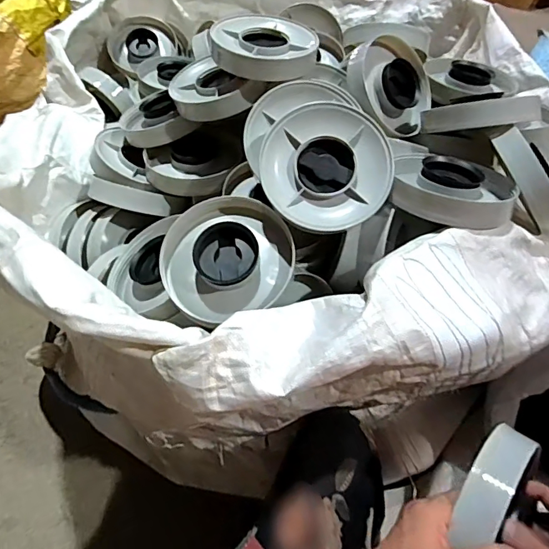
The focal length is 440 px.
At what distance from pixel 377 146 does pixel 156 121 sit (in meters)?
0.39

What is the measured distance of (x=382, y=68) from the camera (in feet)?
2.01

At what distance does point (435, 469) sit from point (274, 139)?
1.829 ft

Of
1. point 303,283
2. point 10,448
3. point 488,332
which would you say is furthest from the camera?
point 10,448

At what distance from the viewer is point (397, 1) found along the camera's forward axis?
1.21m

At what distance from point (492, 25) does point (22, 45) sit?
4.936ft

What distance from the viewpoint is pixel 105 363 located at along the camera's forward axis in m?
0.60

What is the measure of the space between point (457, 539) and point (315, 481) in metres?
0.16

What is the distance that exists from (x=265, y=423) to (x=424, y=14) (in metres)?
1.19

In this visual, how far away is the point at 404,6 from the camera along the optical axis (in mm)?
1193

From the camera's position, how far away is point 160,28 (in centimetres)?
100.1

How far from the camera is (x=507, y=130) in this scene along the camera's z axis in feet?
1.80

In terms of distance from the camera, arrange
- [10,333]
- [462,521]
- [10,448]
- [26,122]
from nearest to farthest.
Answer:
[462,521], [26,122], [10,448], [10,333]

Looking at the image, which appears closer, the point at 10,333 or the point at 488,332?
the point at 488,332

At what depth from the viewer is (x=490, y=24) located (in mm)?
1009

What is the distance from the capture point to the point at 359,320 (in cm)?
43.1

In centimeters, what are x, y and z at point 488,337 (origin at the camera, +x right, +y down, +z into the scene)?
(21.9, 5.8, 47.1)

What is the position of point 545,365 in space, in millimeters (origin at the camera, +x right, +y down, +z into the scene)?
(358, 111, 612)

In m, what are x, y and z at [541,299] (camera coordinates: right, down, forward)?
(0.314, 0.023, 0.531)

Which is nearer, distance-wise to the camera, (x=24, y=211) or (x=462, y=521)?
(x=462, y=521)

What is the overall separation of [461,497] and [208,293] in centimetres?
30.8

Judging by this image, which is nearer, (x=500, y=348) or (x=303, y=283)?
(x=500, y=348)

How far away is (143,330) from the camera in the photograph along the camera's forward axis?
457mm
